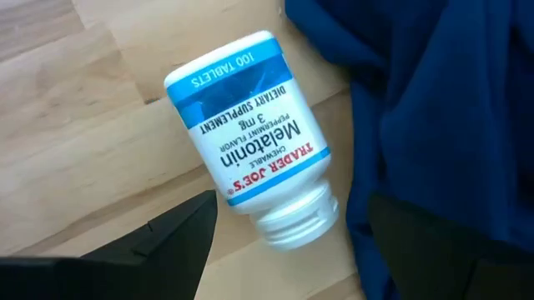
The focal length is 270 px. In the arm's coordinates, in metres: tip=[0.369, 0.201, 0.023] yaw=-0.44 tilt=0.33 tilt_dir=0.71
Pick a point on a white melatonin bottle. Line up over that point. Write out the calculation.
White melatonin bottle: pixel (254, 137)
Spot straight below the gripper: (294, 199)
Offset right in the picture ≈ -0.015 m
Offset up in the picture ≈ 0.026 m
Picture right, in the arm's axes = (cos(yaw), sin(yaw)) = (cos(-0.44), sin(-0.44)) = (0.905, -0.426)
Picture up, in the arm's axes = (-sin(yaw), cos(yaw)) = (0.426, 0.905)
Move = offset right × picture right + offset up × picture up = -0.015 × (0.905, -0.426) + 0.026 × (0.426, 0.905) = (-0.002, 0.030) m
Goal = tip + move = (0.369, 0.201) + (-0.002, 0.030) = (0.367, 0.231) m
Length of the move = √((-0.002)² + 0.030²) = 0.030 m
Lined up before moving (within 0.02 m)? 0.030 ≥ 0.02, so no
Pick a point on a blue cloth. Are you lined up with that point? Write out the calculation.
Blue cloth: pixel (442, 108)
Spot straight below the gripper: (294, 199)
Offset right in the picture ≈ 0.047 m
Offset up in the picture ≈ 0.036 m
Picture right, in the arm's axes = (cos(yaw), sin(yaw)) = (cos(-0.44), sin(-0.44)) = (0.905, -0.426)
Picture up, in the arm's axes = (-sin(yaw), cos(yaw)) = (0.426, 0.905)
Move = offset right × picture right + offset up × picture up = 0.047 × (0.905, -0.426) + 0.036 × (0.426, 0.905) = (0.058, 0.013) m
Goal = tip + move = (0.369, 0.201) + (0.058, 0.013) = (0.427, 0.214) m
Length of the move = √(0.058² + 0.013²) = 0.059 m
Lined up (within 0.02 m)? 0.059 ≥ 0.02, so no
